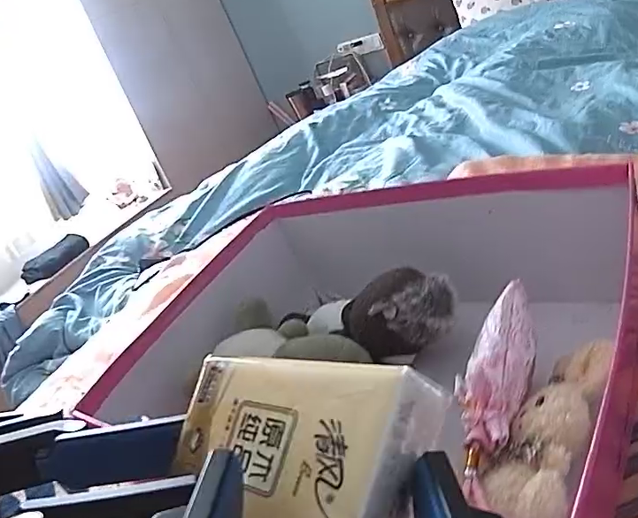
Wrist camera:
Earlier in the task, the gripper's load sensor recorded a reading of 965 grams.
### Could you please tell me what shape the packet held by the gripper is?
A rectangular block

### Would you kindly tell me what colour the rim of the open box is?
The rim of the open box is pink.

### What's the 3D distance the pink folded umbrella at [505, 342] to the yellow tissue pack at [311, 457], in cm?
Close to 18.3 centimeters.

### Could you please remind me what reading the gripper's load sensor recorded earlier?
965 grams

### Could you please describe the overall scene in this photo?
A gripper is holding a packet with Chinese writing over an open box that contains soft toys and a folded umbrella. The box rests on a bed with rumpled bedding, and bright light comes in from the left. Some small items and a power strip can be seen beyond the bed.

